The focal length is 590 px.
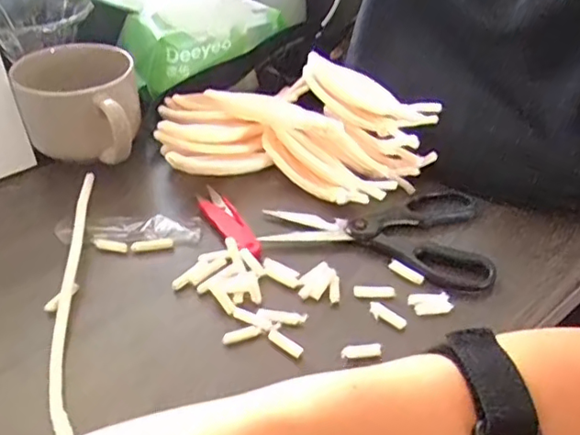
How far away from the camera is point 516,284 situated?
1.519 ft

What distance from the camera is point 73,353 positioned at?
39.1 cm

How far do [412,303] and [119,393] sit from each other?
0.210 meters

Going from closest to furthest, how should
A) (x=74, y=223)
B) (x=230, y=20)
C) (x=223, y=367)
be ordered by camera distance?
1. (x=223, y=367)
2. (x=74, y=223)
3. (x=230, y=20)

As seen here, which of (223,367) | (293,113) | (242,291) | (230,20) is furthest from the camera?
(230,20)

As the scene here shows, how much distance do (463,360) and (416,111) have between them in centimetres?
32.6

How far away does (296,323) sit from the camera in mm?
413

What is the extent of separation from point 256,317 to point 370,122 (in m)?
0.230

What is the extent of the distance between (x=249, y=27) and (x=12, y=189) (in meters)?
0.299

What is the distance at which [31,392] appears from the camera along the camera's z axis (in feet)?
1.236

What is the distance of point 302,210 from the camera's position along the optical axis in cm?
51.5

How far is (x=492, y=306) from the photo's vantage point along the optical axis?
447mm

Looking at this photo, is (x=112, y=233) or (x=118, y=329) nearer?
(x=118, y=329)

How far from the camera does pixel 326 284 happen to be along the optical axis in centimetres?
44.0

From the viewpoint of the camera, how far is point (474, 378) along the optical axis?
23.3 centimetres

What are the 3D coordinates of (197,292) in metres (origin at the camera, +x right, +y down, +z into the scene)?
(-0.068, 0.055, 0.439)

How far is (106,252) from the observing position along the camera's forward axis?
0.472 metres

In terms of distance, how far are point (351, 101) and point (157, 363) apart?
308mm

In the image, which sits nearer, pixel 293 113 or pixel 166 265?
pixel 166 265

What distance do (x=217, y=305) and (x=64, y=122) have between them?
24.3 cm

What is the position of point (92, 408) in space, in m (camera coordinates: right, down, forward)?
(-0.120, 0.116, 0.359)

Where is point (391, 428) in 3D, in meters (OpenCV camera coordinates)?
(0.036, 0.075, 0.210)

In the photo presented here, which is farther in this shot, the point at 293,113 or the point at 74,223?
the point at 293,113
